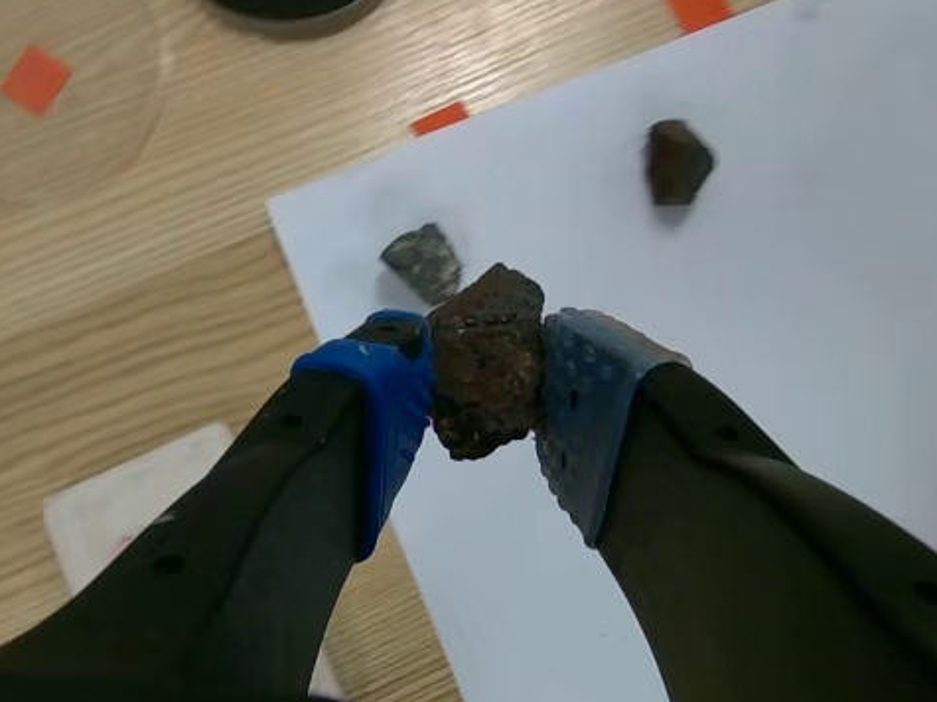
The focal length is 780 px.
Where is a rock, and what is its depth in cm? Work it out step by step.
Location: (490, 350)
Opposite edges: (436, 361), (541, 361)
Apparent size = 541 - 436 = 105 px
Physical size ≈ 1.9 cm
Distance = focal length · physical size / apparent size = 780 · 1.9 / 105 = 14.1 cm
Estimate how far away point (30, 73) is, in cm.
26.8
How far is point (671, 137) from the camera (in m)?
0.247
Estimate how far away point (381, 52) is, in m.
0.270
